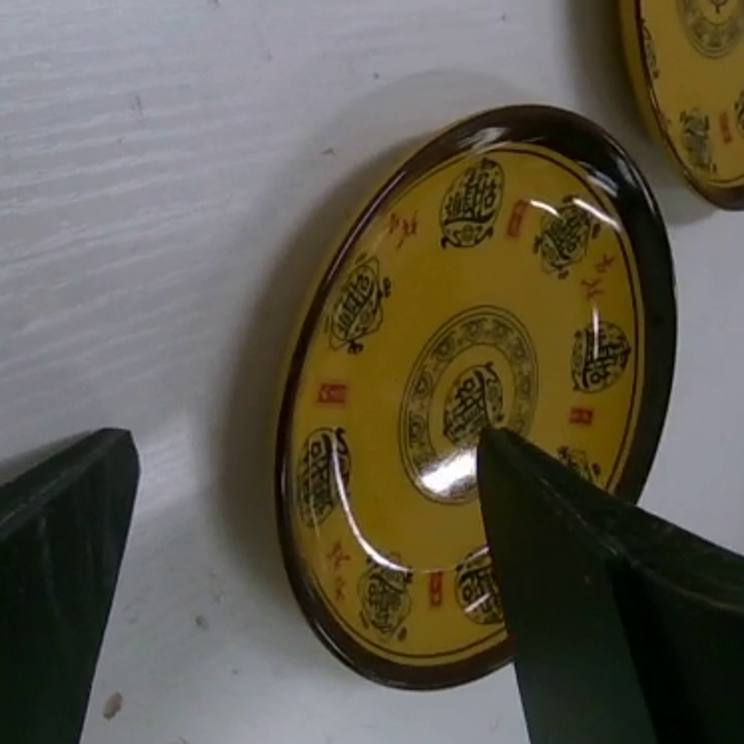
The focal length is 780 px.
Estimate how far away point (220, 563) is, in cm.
17.3
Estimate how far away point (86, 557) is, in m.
0.125
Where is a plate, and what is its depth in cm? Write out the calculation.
Position in the image: (495, 292)
Opposite edges: (380, 681), (569, 114)
Size in the image = sqrt((569 - 380)^2 + (681 - 114)^2) = 598 px
Real size ≈ 14.7 cm
Depth = focal length * real size / size in the image = 780 * 14.7 / 598 = 19.2 cm
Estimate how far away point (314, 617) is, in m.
0.173
